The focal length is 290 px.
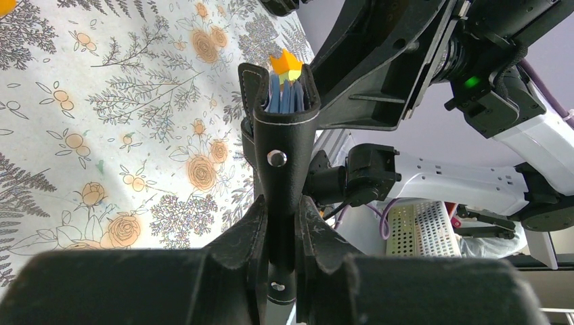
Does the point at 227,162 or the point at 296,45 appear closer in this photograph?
the point at 227,162

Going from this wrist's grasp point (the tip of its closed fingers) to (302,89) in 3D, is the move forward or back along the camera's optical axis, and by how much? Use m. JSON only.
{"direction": "back", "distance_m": 0.028}

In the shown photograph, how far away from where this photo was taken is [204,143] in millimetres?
344

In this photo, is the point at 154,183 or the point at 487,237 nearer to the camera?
the point at 154,183

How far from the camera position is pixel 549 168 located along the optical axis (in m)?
0.365

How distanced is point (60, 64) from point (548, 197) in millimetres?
591

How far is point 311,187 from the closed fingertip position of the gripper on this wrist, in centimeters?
35.3

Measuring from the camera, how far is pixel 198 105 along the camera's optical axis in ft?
1.147

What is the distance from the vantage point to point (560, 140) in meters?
0.326

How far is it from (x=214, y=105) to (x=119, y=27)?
0.426 ft

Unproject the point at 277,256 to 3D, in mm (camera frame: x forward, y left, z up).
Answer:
(121, 5, -38)

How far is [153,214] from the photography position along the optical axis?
10.70 inches

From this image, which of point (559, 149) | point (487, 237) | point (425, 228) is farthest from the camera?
point (487, 237)

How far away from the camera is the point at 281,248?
0.120 metres

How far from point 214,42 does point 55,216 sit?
0.292 meters

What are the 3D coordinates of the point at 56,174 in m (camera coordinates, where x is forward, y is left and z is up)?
(0.214, 0.172, -0.007)

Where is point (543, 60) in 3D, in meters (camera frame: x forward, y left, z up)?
(0.564, -0.499, 0.205)

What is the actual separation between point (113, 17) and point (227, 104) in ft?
0.515

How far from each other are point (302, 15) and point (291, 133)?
2.216ft

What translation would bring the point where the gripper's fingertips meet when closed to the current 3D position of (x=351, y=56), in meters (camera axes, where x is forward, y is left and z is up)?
(0.071, -0.050, 0.102)

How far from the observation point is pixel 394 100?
0.708ft

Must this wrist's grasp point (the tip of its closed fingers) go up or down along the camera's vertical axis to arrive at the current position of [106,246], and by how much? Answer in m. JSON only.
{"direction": "down", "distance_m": 0.047}

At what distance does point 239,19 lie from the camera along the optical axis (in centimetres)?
46.7

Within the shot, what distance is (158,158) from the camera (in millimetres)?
288

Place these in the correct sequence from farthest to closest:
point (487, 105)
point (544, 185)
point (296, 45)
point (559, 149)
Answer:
point (296, 45) > point (544, 185) > point (559, 149) > point (487, 105)

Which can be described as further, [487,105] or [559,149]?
[559,149]

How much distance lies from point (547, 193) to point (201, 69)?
19.94 inches
